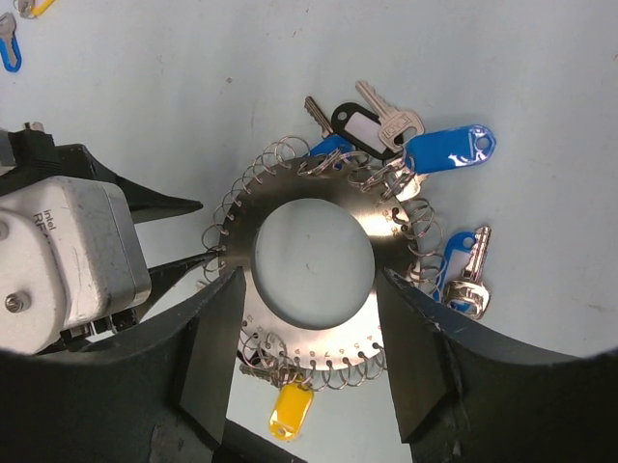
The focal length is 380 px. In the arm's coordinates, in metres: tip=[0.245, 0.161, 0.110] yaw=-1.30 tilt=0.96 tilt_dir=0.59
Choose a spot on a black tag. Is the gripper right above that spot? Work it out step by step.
Black tag: at (352, 122)
Where the gripper would land: (374, 260)
Gap right in the picture ≈ -0.012 m
Gap up in the picture ≈ 0.086 m
Picture right, in the arm's axes = (cos(yaw), sin(yaw)) = (cos(-1.30), sin(-1.30)) = (0.267, -0.964)
Picture up, in the arm's axes = (-sin(yaw), cos(yaw)) = (0.964, 0.267)
Move = gap right × picture right + gap up × picture up = -0.012 × (0.267, -0.964) + 0.086 × (0.964, 0.267) = (0.080, 0.035) m
New position = tip + move = (0.245, 0.161) + (0.080, 0.035) = (0.325, 0.196) m
Length of the move = √(0.080² + 0.035²) = 0.087 m
Lined up (within 0.02 m)? 0.087 ≥ 0.02, so no
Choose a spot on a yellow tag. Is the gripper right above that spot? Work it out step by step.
Yellow tag: at (290, 409)
Where the gripper would land: (374, 260)
Gap right in the picture ≈ -0.060 m
Gap up in the picture ≈ -0.105 m
Picture right, in the arm's axes = (cos(yaw), sin(yaw)) = (cos(-1.30), sin(-1.30)) = (0.267, -0.964)
Picture up, in the arm's axes = (-sin(yaw), cos(yaw)) = (0.964, 0.267)
Move = gap right × picture right + gap up × picture up = -0.060 × (0.267, -0.964) + (-0.105) × (0.964, 0.267) = (-0.117, 0.030) m
New position = tip + move = (0.245, 0.161) + (-0.117, 0.030) = (0.128, 0.191) m
Length of the move = √((-0.117)² + 0.030²) = 0.121 m
Lined up (within 0.02 m)? 0.121 ≥ 0.02, so no
